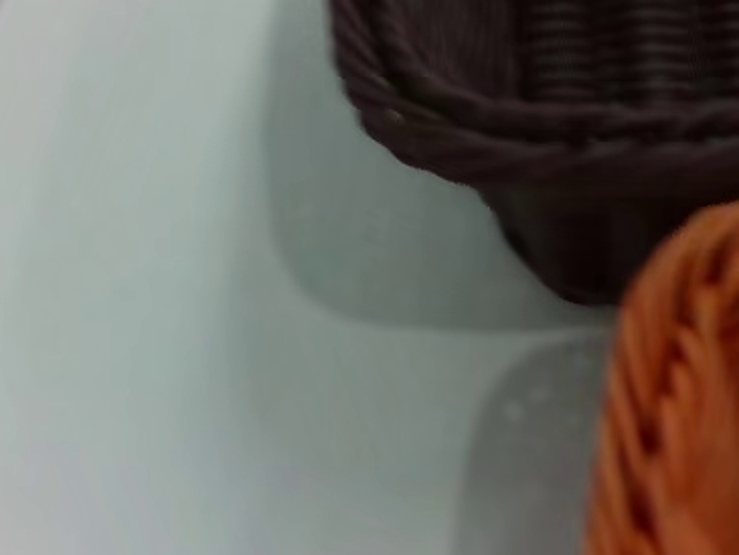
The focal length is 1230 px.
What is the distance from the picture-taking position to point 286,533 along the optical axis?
41.7 centimetres

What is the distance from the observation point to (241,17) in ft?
1.768

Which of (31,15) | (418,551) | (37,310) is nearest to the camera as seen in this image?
(418,551)

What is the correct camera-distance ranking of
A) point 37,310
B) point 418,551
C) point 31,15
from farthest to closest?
point 31,15 > point 37,310 > point 418,551

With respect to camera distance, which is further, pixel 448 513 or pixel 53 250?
pixel 53 250

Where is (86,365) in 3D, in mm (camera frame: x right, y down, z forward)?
(-108, 34, 464)

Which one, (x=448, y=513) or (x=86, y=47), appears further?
(x=86, y=47)

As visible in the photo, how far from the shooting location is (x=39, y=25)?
557mm

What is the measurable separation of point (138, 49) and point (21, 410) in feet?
0.570

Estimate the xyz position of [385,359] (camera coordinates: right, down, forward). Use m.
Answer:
(0.006, 0.030, 0.446)

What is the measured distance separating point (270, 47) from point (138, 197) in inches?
3.47

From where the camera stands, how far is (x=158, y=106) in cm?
52.3

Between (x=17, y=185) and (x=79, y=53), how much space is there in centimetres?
7.0

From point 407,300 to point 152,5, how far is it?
0.195 meters

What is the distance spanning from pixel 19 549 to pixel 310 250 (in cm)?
15.5

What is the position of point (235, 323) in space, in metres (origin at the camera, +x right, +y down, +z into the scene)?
(-0.050, 0.017, 0.463)

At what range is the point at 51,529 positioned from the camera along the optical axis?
1.415 ft

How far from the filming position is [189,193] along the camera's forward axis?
49.8 centimetres

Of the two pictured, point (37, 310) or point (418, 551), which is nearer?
point (418, 551)

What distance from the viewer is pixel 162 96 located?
0.525 metres

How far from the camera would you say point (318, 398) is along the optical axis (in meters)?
0.441

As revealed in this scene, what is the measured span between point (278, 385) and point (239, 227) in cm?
7.3

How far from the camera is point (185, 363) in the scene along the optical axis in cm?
45.7
